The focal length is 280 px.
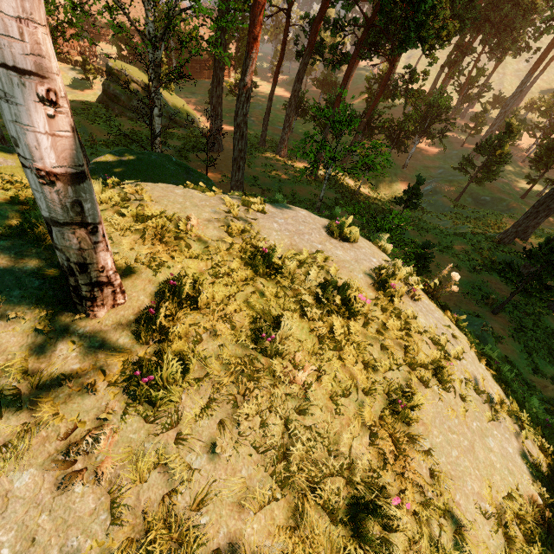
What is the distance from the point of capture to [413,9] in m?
18.7

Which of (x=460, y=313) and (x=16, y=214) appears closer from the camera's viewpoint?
(x=16, y=214)

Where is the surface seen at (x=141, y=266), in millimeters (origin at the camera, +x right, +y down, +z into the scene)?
(-1823, -146, 3727)

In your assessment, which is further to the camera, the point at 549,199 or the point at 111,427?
the point at 549,199

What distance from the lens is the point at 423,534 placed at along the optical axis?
2652mm

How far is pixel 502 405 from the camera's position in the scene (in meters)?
4.51

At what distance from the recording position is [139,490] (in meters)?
2.21

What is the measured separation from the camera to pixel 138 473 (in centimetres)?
225

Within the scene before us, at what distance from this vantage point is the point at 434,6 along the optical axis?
1906cm

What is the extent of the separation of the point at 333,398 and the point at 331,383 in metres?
0.18

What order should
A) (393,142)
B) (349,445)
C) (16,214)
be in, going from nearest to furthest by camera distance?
(349,445) → (16,214) → (393,142)

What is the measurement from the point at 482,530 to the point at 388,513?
140 centimetres

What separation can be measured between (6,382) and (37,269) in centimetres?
142

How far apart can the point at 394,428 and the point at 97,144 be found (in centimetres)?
2947

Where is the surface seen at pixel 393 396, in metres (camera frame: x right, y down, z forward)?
(1.45, 1.48, 3.45)

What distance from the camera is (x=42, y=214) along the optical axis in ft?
7.47

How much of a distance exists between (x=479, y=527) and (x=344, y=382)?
1.98 metres

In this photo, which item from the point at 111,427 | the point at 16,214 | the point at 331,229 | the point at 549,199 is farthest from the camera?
the point at 549,199

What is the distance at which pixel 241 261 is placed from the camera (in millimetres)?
4203

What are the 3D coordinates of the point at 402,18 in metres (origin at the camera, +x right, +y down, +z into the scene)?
(9.29, -19.18, 20.56)

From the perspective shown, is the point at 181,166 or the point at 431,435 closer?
the point at 431,435

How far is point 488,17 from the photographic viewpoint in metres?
36.7

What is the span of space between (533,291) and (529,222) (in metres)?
9.60
